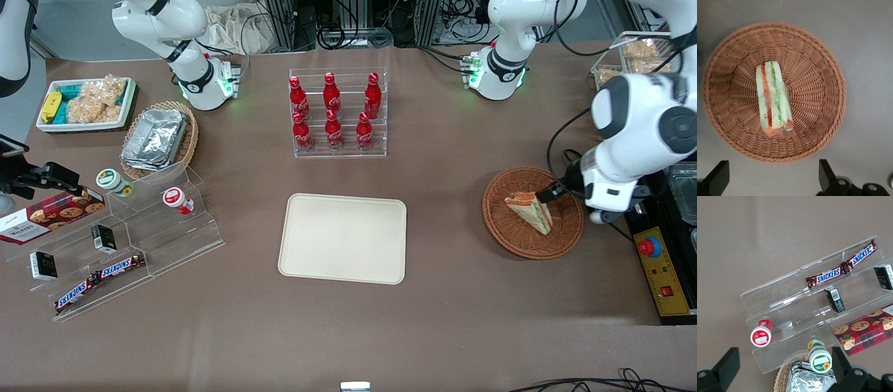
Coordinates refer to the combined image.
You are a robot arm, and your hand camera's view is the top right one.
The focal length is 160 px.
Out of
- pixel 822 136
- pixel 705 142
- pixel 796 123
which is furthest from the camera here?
pixel 705 142

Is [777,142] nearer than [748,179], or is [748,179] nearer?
[777,142]

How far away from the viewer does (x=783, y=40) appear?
321mm

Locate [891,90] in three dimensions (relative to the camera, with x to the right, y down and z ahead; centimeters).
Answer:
(21.9, -1.7, 35.4)

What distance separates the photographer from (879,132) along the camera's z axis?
38.1 cm

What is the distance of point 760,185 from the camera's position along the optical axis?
44.0 centimetres

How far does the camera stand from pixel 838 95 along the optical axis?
319mm

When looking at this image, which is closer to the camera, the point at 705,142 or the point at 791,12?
the point at 791,12

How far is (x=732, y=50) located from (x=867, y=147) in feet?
1.260

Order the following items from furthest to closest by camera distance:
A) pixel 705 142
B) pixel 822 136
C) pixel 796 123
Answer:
pixel 705 142, pixel 796 123, pixel 822 136

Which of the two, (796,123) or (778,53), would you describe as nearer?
(778,53)

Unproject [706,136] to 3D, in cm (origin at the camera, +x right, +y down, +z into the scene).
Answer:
(-23.1, 9.9, 41.0)

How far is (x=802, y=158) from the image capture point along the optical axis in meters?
0.344

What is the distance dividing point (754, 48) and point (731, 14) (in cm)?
8.5

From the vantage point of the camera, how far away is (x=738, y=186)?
0.445 meters

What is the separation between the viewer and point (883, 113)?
1.210ft

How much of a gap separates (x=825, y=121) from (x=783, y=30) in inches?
8.11

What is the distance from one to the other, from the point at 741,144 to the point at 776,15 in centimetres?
28.9

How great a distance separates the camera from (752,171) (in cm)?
43.0

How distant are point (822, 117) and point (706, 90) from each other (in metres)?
0.251

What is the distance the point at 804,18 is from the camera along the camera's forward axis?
1.074 ft

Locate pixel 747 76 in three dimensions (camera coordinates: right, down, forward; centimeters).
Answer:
(-10.7, -4.7, 35.4)

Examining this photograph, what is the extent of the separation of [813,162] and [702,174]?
31.1 centimetres
